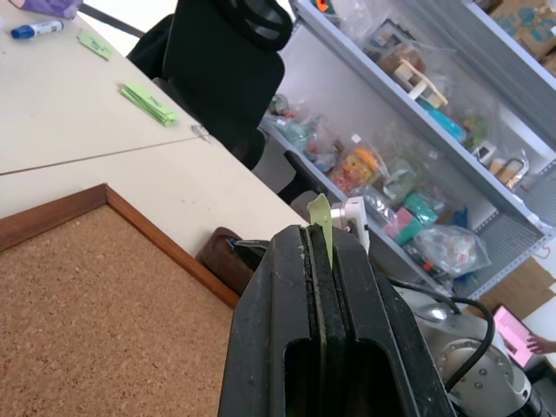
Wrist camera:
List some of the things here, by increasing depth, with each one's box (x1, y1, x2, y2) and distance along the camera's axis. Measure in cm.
- cork board: [0, 206, 232, 417], 19.5 cm
- blue marker: [10, 20, 63, 39], 40.2 cm
- cardboard box: [491, 0, 556, 60], 124.5 cm
- clear plastic bag: [489, 149, 530, 191], 142.9 cm
- teal plastic object: [417, 100, 467, 143], 145.4 cm

